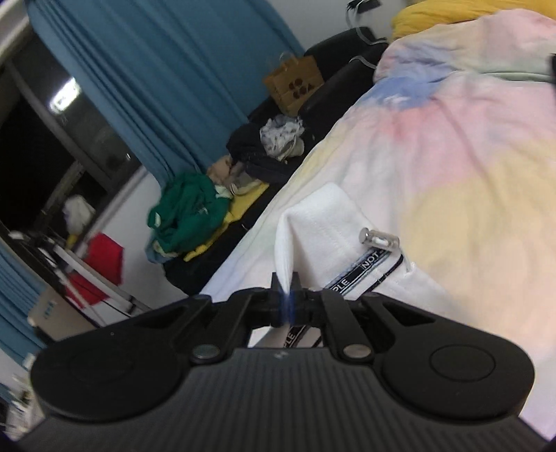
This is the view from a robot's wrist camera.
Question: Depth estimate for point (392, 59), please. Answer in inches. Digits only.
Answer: 25.9

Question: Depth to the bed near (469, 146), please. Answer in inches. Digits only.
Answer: 12.8

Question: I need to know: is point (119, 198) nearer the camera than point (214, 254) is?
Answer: no

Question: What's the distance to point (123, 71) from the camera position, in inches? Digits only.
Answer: 40.2

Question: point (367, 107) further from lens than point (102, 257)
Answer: no

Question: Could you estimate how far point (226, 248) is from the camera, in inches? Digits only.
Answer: 40.0

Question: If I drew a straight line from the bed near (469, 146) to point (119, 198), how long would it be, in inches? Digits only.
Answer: 63.0

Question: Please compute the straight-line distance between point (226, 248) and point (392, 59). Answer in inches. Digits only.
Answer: 36.2

